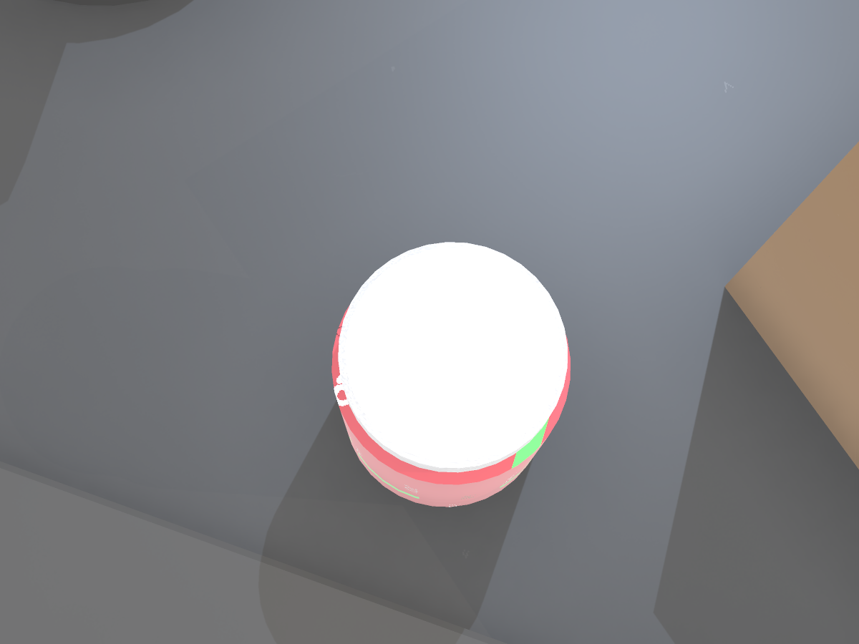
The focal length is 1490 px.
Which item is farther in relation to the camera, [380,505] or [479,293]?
[380,505]

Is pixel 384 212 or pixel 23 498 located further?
pixel 384 212

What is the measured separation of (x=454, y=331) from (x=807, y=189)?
0.175 metres

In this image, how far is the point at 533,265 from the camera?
499mm

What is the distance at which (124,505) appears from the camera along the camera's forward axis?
48.2cm

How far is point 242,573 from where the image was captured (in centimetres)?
46.6

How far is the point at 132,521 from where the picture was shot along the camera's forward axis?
46.9cm

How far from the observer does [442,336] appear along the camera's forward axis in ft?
1.275

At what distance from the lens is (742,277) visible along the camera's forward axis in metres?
0.477

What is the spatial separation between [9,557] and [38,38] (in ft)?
0.582

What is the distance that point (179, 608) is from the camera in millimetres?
464

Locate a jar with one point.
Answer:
(450, 372)

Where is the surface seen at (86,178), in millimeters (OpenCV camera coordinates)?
(-115, -48, 503)

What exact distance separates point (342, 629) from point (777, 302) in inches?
6.63

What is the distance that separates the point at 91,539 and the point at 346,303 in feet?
0.366

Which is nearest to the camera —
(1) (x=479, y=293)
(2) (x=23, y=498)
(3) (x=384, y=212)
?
(1) (x=479, y=293)

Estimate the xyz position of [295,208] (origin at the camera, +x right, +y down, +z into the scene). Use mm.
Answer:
(-45, -38, 502)

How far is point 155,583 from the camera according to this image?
0.465 metres
